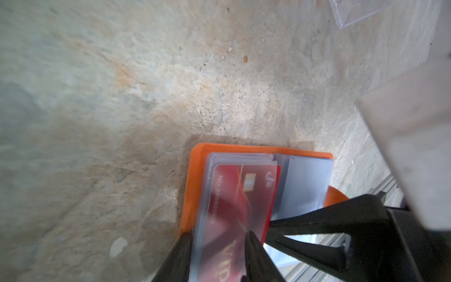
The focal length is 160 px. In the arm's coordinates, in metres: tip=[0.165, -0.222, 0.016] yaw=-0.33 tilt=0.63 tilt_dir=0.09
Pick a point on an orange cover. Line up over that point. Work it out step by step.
Orange cover: pixel (202, 149)
Where the gripper would land: (215, 241)
Offset right in the picture ≈ -0.003 m
Offset up in the picture ≈ 0.052 m
Picture right, in the arm's axes = (cos(yaw), sin(yaw)) = (cos(-0.33), sin(-0.33)) = (0.946, -0.324)
Picture up, in the arm's axes = (-sin(yaw), cos(yaw)) = (0.324, 0.946)
Move = offset right * picture right + offset up * picture up = -0.003 * (0.946, -0.324) + 0.052 * (0.324, 0.946) = (0.014, 0.050) m
Target = tip + move = (0.165, -0.222) + (0.014, 0.050) = (0.179, -0.172) m
Distance to move = sqrt(0.014^2 + 0.050^2) = 0.052 m
Lined up before the move (within 0.02 m)? 0.052 >= 0.02, so no
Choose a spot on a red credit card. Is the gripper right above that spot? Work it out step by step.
Red credit card: pixel (245, 184)
Where the gripper would land: (215, 241)
Offset right in the picture ≈ 0.019 m
Offset up in the picture ≈ 0.030 m
Picture right, in the arm's axes = (cos(yaw), sin(yaw)) = (cos(-0.33), sin(-0.33)) = (0.946, -0.324)
Picture up, in the arm's axes = (-sin(yaw), cos(yaw)) = (0.324, 0.946)
Move = offset right * picture right + offset up * picture up = 0.019 * (0.946, -0.324) + 0.030 * (0.324, 0.946) = (0.028, 0.022) m
Target = tip + move = (0.165, -0.222) + (0.028, 0.022) = (0.193, -0.200) m
Distance to move = sqrt(0.028^2 + 0.022^2) = 0.036 m
Lined up (within 0.02 m)? 0.036 >= 0.02, so no
